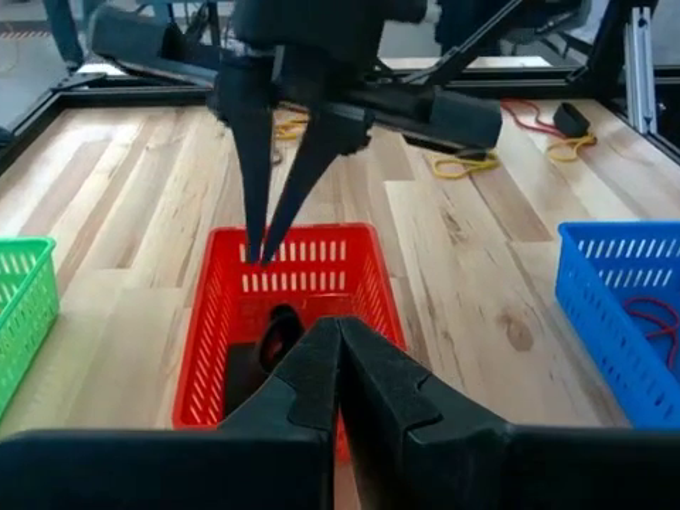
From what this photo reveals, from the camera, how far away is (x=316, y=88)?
197 millimetres

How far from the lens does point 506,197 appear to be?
457 mm

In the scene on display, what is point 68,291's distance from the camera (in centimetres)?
33.5

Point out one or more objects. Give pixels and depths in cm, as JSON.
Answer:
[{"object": "red basket", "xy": [214, 353], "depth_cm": 26.4}]

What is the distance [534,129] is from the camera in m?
0.574

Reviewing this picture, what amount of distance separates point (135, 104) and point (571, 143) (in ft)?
1.804

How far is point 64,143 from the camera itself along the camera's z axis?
518mm

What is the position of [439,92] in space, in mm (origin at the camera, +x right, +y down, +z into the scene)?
(42, -69, 200)

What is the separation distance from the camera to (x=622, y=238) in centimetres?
33.2

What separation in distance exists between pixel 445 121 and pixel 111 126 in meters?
0.498

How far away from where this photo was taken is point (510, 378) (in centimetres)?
29.5

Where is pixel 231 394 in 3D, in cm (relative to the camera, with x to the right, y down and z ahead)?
(-6.1, 7.8, 25.2)

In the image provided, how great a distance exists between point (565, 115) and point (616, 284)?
0.288 meters

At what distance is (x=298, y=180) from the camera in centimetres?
21.0

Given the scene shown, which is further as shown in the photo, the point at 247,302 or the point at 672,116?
the point at 672,116

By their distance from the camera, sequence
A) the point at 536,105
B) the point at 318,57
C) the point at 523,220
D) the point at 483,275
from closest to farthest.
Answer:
the point at 318,57 → the point at 483,275 → the point at 523,220 → the point at 536,105

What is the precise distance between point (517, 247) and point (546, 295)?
57mm

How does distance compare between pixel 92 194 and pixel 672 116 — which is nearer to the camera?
pixel 92 194
